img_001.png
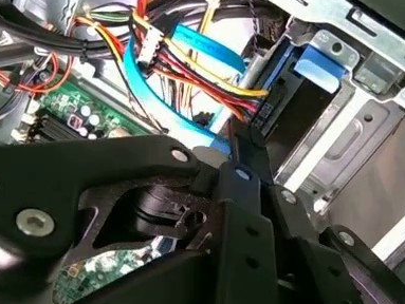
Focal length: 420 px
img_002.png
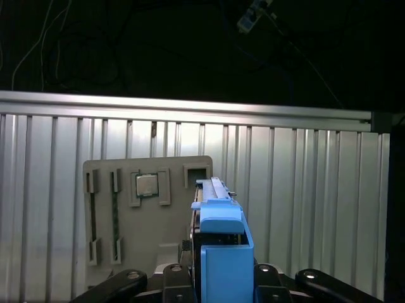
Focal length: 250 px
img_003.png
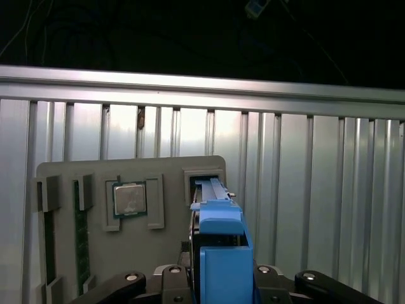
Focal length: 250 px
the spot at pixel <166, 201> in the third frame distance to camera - 279 millimetres
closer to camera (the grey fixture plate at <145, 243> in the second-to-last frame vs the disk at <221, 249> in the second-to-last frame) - the disk
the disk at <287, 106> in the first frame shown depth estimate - 161 millimetres
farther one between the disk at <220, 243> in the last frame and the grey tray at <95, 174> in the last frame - the grey tray
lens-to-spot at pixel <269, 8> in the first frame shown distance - 244 millimetres
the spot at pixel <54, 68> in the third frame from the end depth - 325 millimetres
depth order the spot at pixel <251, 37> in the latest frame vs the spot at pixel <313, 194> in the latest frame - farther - the spot at pixel <251, 37> in the latest frame
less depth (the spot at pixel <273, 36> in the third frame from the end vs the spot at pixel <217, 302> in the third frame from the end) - the spot at pixel <217, 302> in the third frame from the end
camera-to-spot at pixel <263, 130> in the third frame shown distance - 297 millimetres
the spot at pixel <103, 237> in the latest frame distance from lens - 274 millimetres
